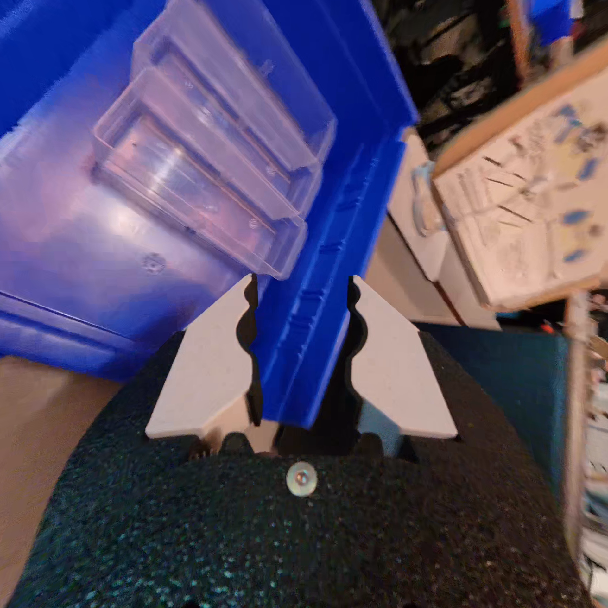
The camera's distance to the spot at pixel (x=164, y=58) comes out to 188 mm.
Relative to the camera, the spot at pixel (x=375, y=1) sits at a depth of 1436 mm.
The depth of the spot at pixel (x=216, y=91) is 211 mm.
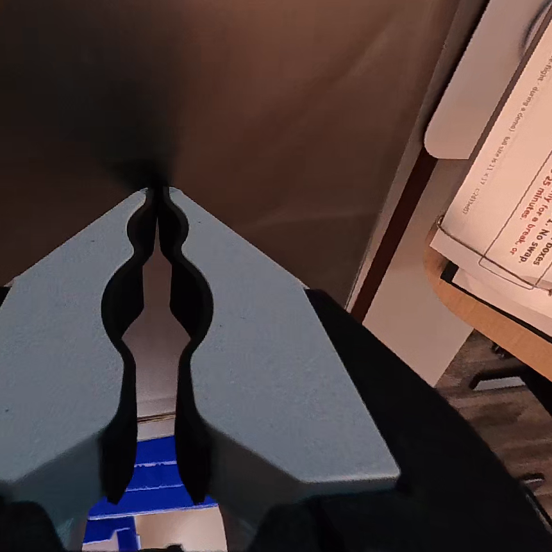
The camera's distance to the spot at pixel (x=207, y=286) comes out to 96 mm.
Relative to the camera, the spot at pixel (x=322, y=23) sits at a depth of 132 mm.
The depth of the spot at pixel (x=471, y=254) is 384 mm.
